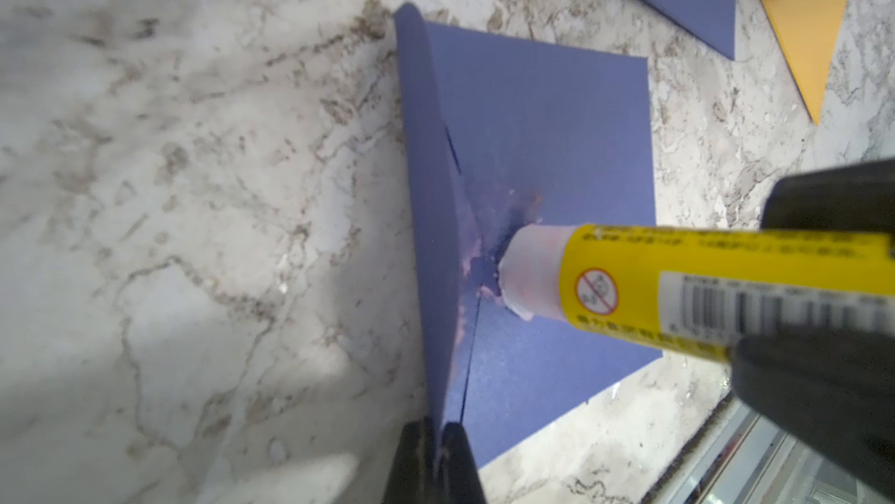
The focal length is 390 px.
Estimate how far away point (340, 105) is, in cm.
8.6
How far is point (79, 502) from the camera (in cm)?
6.4
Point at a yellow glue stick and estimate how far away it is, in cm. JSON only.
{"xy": [682, 290], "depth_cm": 6.6}
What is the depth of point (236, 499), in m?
0.076
